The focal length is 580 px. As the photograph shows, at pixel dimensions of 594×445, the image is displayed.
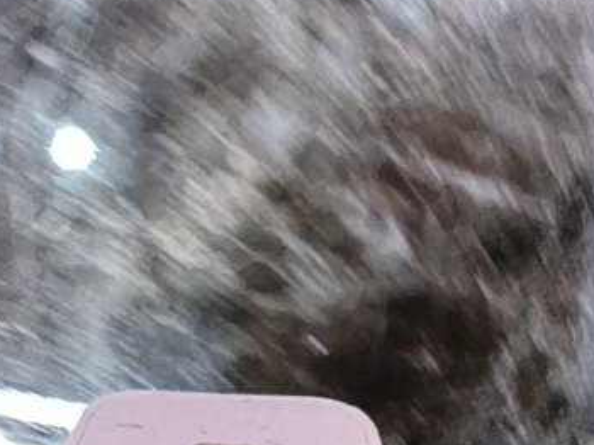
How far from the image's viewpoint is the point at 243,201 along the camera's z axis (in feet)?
0.427

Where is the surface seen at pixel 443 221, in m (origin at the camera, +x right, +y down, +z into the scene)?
(0.032, 0.000, 0.124)

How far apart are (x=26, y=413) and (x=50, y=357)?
0.019 m

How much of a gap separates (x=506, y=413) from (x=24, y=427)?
0.407 feet

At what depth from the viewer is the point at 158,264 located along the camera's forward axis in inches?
5.25

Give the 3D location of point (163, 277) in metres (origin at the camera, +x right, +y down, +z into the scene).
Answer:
(-0.031, 0.013, 0.133)

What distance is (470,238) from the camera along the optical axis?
0.123m

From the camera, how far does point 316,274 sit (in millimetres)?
128

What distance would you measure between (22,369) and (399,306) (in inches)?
3.87

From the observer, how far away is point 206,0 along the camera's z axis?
13.1 centimetres

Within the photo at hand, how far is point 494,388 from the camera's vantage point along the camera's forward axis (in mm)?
123

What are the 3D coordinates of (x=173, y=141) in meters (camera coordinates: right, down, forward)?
(-0.028, -0.019, 0.132)

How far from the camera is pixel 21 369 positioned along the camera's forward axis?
140 mm

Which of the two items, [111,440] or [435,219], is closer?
[111,440]

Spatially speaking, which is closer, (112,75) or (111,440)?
(111,440)

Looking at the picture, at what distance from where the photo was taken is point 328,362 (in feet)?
0.420

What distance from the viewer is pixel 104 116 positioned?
13.5 cm

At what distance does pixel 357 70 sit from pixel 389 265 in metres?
0.043

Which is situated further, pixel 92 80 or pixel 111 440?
pixel 92 80

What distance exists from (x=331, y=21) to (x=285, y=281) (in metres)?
0.059

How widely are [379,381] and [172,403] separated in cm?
6.1
